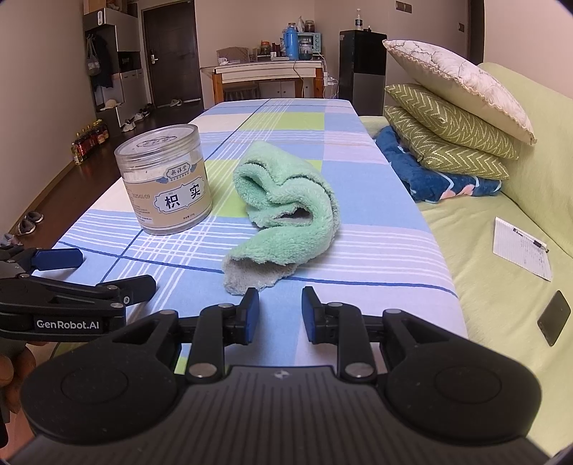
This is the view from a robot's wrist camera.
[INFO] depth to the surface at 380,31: 1673 mm.
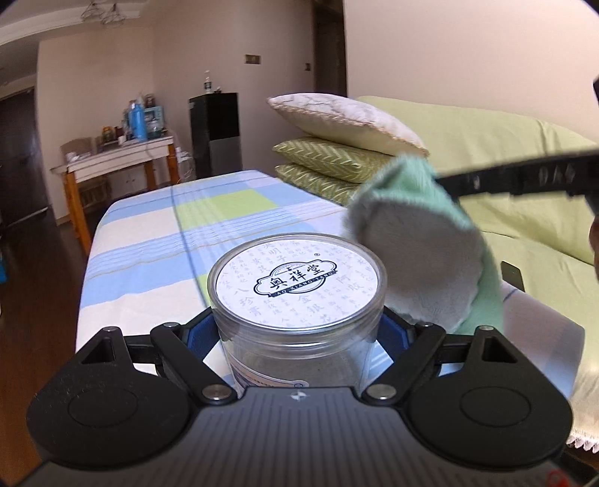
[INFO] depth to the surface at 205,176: 2100 mm.
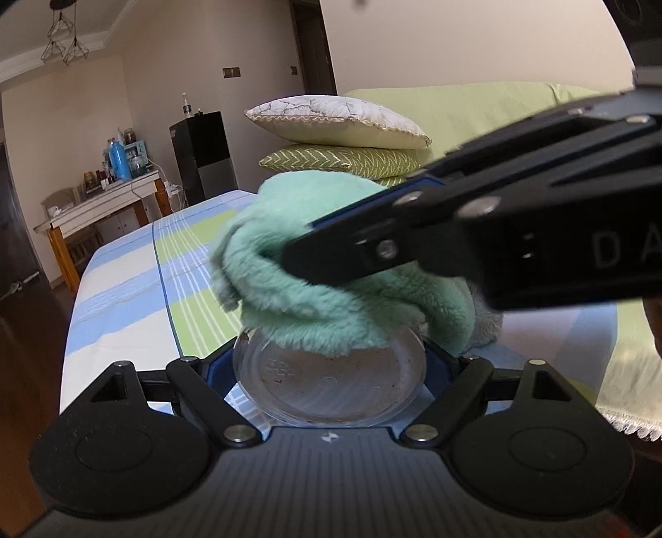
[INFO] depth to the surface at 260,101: 2169 mm.
